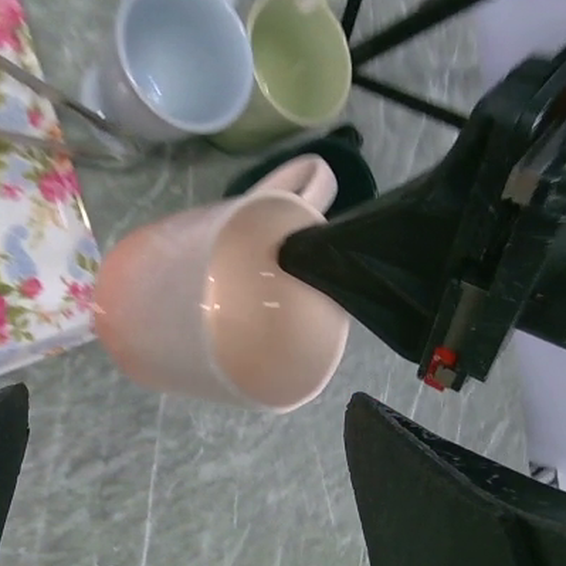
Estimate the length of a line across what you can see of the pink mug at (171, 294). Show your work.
Physical span ≈ 9.4 cm
Edges: (94, 301), (302, 283)
Span in pixels = √((302 − 94)² + (301 − 283)²) = 209 px
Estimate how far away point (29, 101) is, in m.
0.353
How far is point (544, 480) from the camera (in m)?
0.676
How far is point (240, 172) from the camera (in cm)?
43.8
